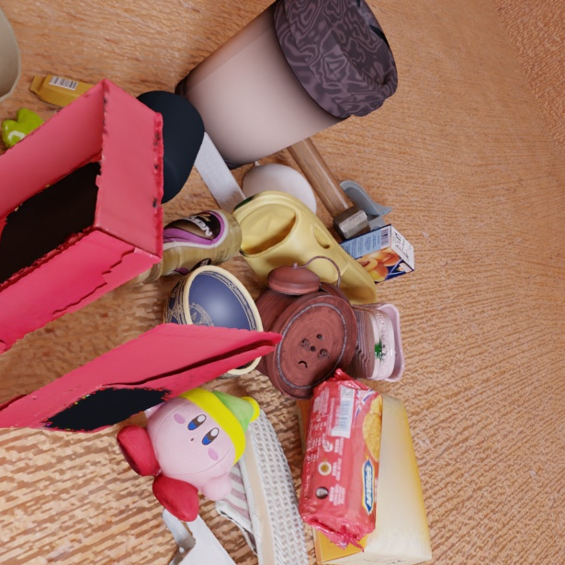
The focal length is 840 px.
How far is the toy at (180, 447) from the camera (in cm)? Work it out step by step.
Endpoints: (152, 485), (258, 405)
Real size: about 11.7 cm
Size in the image = sqrt((258 - 152)^2 + (485 - 405)^2) = 133 px
Depth = focal length * real size / size in the image = 840 * 11.7 / 133 = 73.9 cm
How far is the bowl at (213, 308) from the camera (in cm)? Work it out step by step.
Endpoints: (177, 283), (259, 361)
Real size: about 11.2 cm
Size in the image = sqrt((259 - 177)^2 + (361 - 283)^2) = 113 px
Depth = focal length * real size / size in the image = 840 * 11.2 / 113 = 83.3 cm
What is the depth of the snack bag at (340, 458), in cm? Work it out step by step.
Endpoints: (346, 373), (334, 543)
Real size: about 17.2 cm
Size in the image = sqrt((346 - 334)^2 + (543 - 373)^2) = 170 px
Depth = focal length * real size / size in the image = 840 * 17.2 / 170 = 85.0 cm
